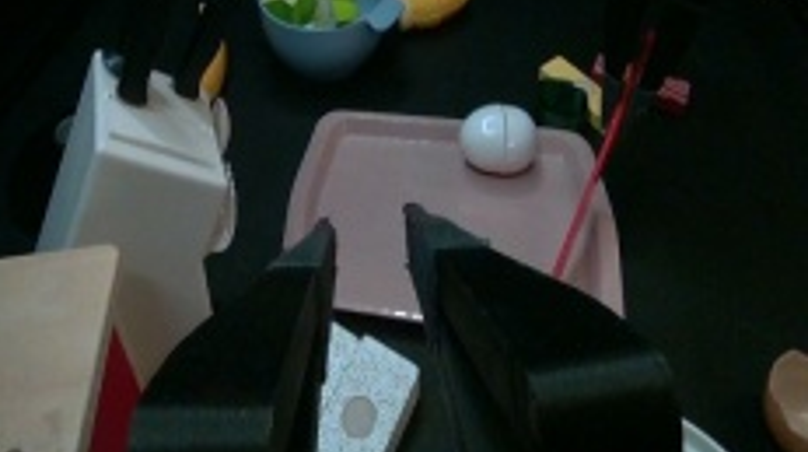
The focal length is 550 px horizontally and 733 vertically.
Query: What is the longest measurement of the white egg, in millimetres? Answer in a sentence.
Result: Lengthwise, the white egg comes in at around 59 mm.
